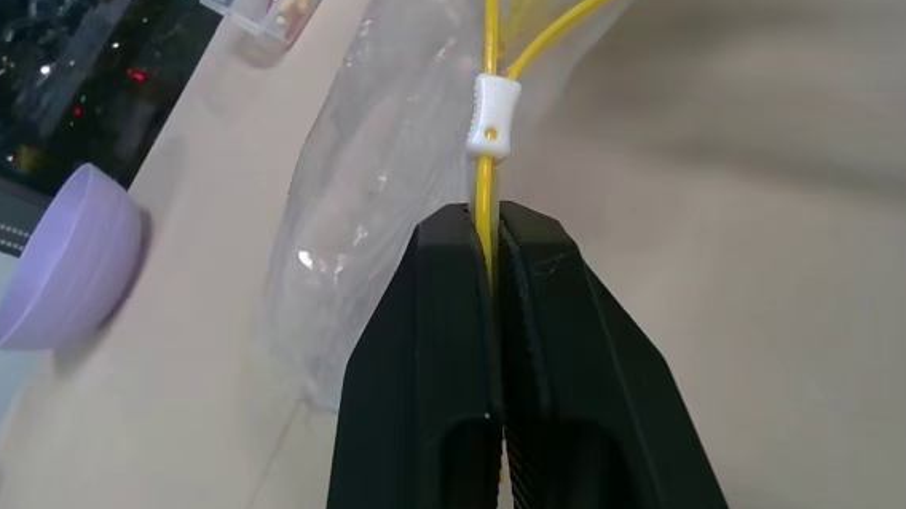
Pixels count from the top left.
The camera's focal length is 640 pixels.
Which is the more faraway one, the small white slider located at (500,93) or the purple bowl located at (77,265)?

the purple bowl

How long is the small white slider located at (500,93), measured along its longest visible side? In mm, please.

12 millimetres

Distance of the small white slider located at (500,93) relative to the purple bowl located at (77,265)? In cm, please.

39.2 centimetres

